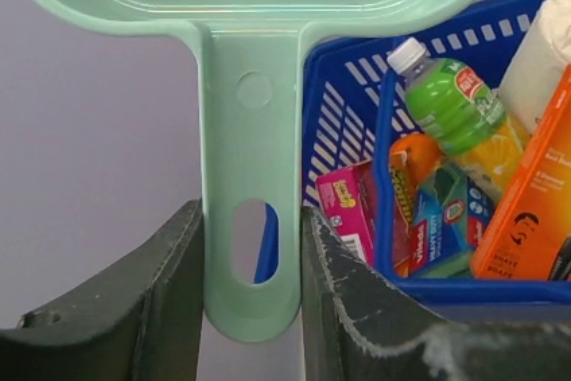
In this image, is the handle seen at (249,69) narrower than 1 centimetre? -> no
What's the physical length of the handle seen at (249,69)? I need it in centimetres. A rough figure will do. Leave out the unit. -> 8
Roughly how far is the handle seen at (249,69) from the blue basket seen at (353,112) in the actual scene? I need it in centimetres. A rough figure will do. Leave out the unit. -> 49
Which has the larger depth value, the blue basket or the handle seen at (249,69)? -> blue basket
